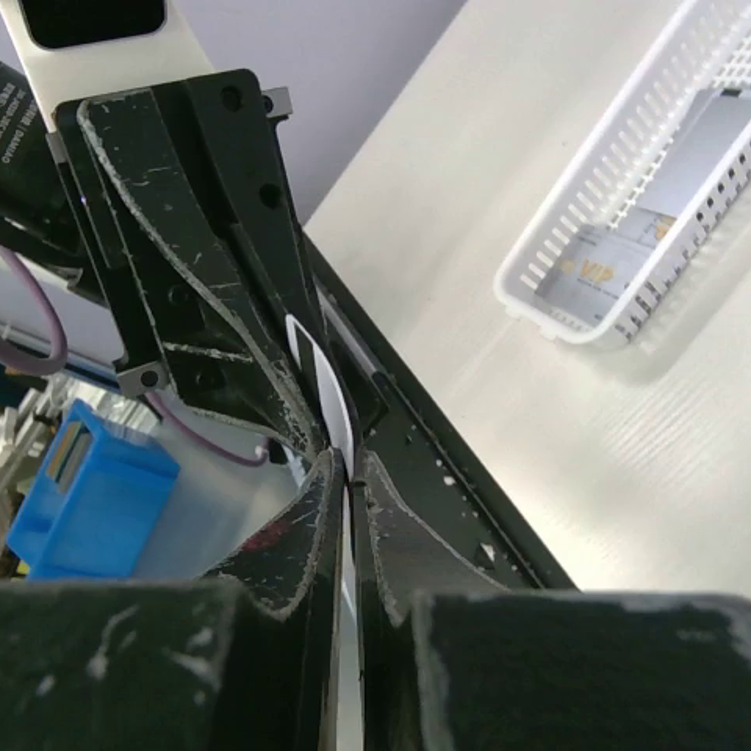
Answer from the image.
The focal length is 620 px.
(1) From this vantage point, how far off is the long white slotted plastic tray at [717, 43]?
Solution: 16.0 inches
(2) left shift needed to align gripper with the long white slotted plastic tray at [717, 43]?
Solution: no
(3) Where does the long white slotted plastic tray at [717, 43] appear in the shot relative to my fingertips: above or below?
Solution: above
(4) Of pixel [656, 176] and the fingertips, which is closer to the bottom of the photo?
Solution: the fingertips
